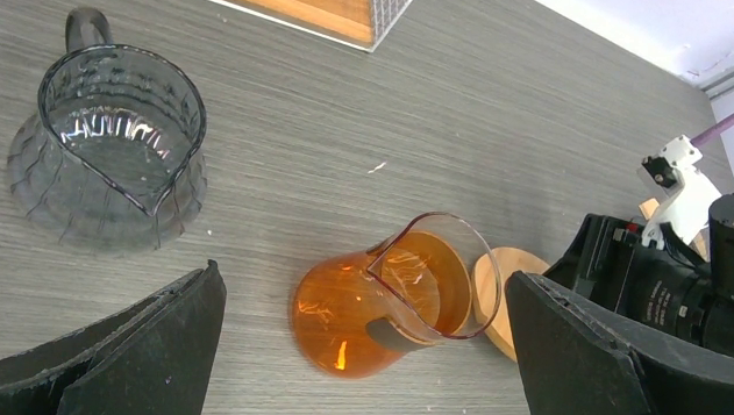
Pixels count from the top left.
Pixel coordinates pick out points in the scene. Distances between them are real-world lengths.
### Please compute the straight-line distance between the spot at (584,243) and the spot at (102,343). Tell me briefly.
Approximately 36.2 centimetres.

### How far back from the lens is the spot at (562,42)? Tell me briefly.
It's about 68.6 centimetres away.

### Tell me which of the spot at (721,44) and the spot at (584,243) sits nearer to the lens. Tell me briefly.
Looks like the spot at (584,243).

### Camera-to-spot at (592,9) range? Tell me briefly.
I'd estimate 73.4 centimetres.

### what is distance of the spot at (498,345) to the camera
Tell me briefly.
Its depth is about 42.5 centimetres.

### Are the camera and the spot at (612,285) less than 19 centimetres apart? (yes/no)
no

### Range to the spot at (102,343)? Tell me briefly.
I'd estimate 8.9 centimetres.

### If you stretched a string from the spot at (612,285) straight to the spot at (721,44), how long would it be? Tell me briefly.
They're about 67.3 centimetres apart.

